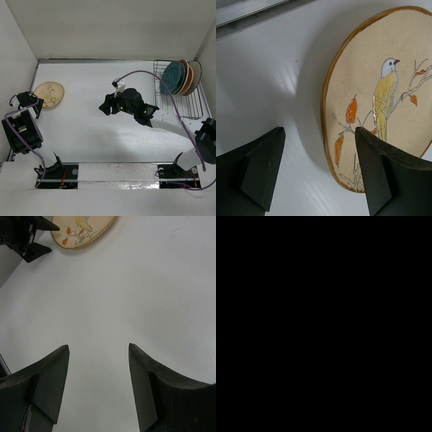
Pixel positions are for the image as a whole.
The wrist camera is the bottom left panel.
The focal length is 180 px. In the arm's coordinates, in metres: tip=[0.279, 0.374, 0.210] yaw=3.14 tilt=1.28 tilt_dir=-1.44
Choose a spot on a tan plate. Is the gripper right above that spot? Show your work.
Tan plate: pixel (83, 227)
Where the gripper would land: (144, 371)
Gap right in the image ≈ -0.114 m
Gap up in the image ≈ 0.358 m
Image right, in the arm's axes = (cos(yaw), sin(yaw)) = (cos(3.14), sin(3.14)) = (-1.000, 0.002)
Image up, in the arm's axes = (-sin(yaw), cos(yaw)) = (-0.002, -1.000)
Move = gap right × image right + gap up × image up = -0.114 × (-1.000, 0.002) + 0.358 × (-0.002, -1.000) = (0.113, -0.358) m
Target = tip + move = (0.279, 0.374) + (0.113, -0.358) = (0.392, 0.016) m
Length of the move = √(0.113² + (-0.358)²) = 0.375 m
Lined up (within 0.02 m)? 0.375 ≥ 0.02, so no
